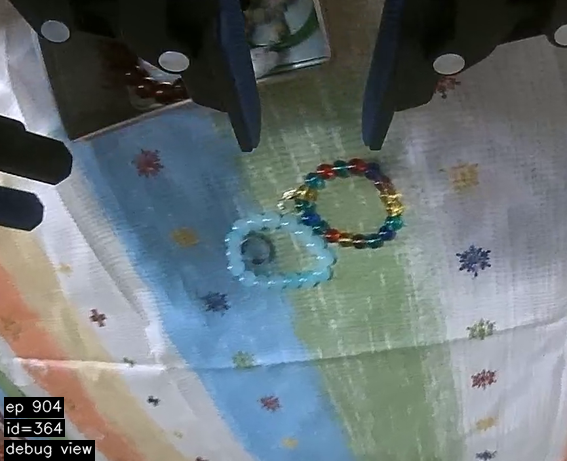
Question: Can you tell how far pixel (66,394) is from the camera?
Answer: Roughly 46.8 centimetres from the viewpoint.

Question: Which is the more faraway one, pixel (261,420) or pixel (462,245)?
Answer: That's pixel (261,420).

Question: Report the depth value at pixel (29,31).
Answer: 22.9 centimetres from the camera.

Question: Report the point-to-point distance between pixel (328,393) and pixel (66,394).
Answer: ~38.0 centimetres

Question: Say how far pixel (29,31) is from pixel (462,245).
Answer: roughly 34.2 centimetres

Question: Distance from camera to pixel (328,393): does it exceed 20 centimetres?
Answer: Yes.

